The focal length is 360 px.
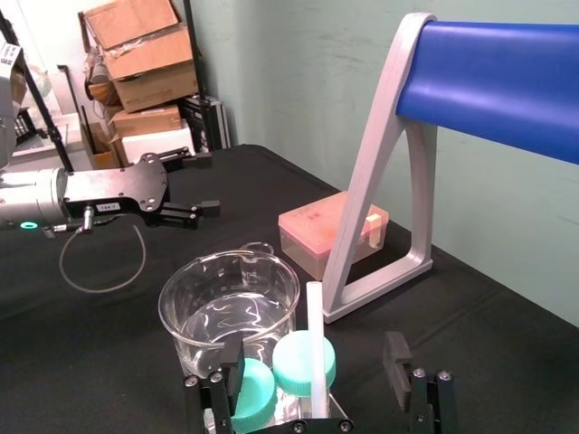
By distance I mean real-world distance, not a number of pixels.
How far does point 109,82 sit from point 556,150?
213.9 cm

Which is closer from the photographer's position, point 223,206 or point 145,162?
point 145,162

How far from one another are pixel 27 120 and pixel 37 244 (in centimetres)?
87.1

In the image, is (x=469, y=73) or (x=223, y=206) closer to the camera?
(x=469, y=73)

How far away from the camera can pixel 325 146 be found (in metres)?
1.102

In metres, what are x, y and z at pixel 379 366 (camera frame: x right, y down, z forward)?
(0.079, 0.132, 0.324)

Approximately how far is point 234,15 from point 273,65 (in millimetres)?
313

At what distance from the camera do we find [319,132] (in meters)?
1.100

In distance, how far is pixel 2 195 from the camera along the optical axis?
328 mm

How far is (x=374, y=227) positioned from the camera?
439 millimetres

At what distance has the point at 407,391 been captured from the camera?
148 millimetres

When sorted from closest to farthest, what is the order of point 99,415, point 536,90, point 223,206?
point 536,90 → point 99,415 → point 223,206

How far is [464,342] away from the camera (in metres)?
0.343

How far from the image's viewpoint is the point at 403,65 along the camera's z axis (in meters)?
0.267

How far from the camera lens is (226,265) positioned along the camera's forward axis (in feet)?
0.945

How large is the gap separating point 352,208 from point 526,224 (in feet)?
1.570

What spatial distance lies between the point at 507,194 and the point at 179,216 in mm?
579

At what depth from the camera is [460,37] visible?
0.239m

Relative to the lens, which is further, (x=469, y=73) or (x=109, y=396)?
(x=109, y=396)

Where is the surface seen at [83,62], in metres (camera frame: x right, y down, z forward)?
(-1.298, -0.993, 2.188)

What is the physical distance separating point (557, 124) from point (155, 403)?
1.167 feet

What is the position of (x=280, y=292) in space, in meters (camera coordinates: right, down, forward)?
(-0.010, 0.055, 0.279)

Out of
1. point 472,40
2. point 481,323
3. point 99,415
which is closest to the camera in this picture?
point 472,40
